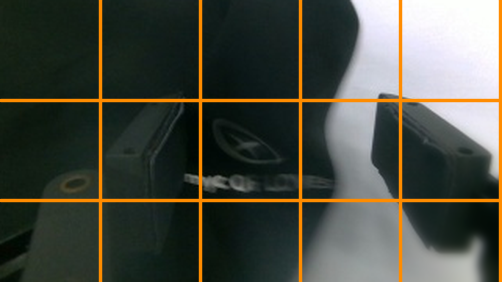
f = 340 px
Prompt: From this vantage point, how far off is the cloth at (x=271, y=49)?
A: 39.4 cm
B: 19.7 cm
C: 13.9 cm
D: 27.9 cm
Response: C

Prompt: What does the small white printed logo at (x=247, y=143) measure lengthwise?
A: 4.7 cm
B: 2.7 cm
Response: B

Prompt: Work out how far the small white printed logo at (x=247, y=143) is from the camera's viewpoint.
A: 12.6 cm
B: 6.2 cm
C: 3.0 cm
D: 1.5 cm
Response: A

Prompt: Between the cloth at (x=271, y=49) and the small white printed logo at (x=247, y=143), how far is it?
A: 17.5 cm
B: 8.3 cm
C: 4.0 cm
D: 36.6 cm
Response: C

